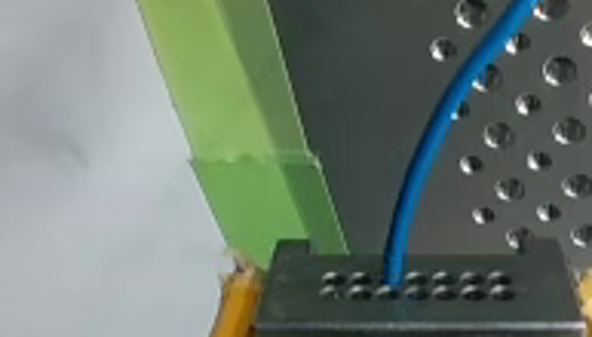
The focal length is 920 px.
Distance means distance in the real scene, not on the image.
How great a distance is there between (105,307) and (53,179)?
0.223 feet

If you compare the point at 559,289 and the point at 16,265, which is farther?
the point at 16,265

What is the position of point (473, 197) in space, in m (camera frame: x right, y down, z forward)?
(0.055, 0.009, 0.280)

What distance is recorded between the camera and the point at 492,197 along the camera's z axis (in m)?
0.278

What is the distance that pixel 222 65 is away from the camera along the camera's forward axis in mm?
276

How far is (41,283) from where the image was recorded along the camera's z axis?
378mm

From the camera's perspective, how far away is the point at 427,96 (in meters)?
0.260

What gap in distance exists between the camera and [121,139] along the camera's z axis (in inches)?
12.24

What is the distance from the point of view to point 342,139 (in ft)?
0.920

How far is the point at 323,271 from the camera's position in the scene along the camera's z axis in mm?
121

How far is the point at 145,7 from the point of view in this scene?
0.270 m

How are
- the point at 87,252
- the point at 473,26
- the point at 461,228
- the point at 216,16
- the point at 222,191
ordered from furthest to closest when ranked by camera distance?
the point at 87,252, the point at 222,191, the point at 461,228, the point at 216,16, the point at 473,26

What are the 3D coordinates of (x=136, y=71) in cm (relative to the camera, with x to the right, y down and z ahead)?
(-4.8, -2.9, 29.0)

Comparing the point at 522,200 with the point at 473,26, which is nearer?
the point at 473,26

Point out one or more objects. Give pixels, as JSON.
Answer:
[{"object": "cable", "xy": [498, 44]}]

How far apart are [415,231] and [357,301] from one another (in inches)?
7.32

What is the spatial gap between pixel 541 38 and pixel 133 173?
149 mm
